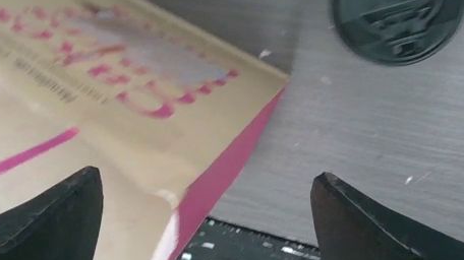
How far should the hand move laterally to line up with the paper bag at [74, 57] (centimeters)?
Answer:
Left by 8.0 centimeters.
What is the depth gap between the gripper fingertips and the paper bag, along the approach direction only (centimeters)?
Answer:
11.8 centimeters.
